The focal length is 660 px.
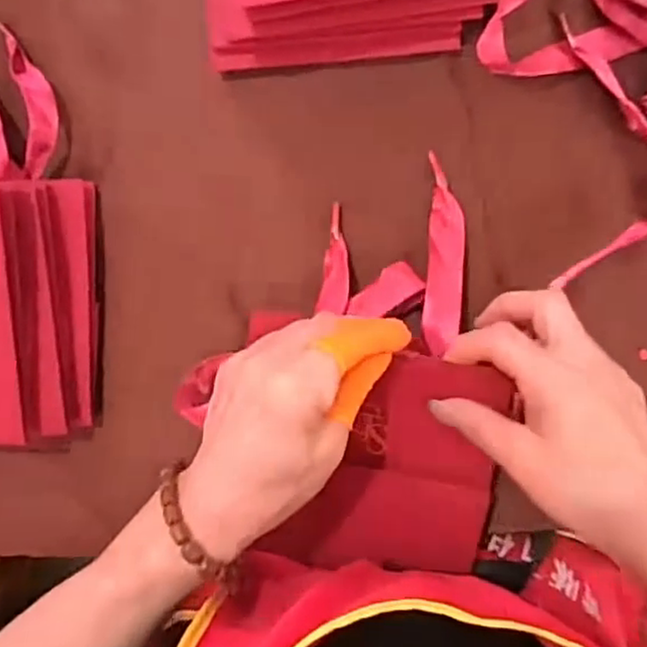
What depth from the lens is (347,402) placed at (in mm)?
306

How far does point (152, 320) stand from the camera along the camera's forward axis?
0.403 m

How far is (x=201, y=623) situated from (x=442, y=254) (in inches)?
8.37

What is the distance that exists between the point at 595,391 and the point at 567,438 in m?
0.024

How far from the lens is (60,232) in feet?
1.190

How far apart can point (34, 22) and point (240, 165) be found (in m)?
0.146

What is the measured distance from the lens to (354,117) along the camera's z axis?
1.256 ft

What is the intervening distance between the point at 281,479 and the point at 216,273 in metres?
0.162

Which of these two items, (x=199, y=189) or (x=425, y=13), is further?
(x=199, y=189)

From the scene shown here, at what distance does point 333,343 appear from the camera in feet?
0.962

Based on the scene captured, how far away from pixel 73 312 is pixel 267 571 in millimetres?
183

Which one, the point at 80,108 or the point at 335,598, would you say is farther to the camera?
the point at 80,108

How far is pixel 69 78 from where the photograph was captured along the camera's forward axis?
1.252 feet

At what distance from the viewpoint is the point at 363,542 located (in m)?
0.376

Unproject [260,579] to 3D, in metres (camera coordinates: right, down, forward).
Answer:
(-0.035, 0.143, 0.382)

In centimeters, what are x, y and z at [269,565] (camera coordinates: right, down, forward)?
(-3.0, 13.7, 38.8)

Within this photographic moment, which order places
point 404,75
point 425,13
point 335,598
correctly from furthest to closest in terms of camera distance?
1. point 404,75
2. point 425,13
3. point 335,598

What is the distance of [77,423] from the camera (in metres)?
0.377

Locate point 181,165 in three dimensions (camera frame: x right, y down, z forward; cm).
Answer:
(-8.4, -9.4, 38.9)

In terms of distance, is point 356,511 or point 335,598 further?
point 356,511

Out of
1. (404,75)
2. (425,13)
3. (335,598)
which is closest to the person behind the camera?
(335,598)

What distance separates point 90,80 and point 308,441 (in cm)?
24.9

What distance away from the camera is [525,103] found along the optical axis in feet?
1.205
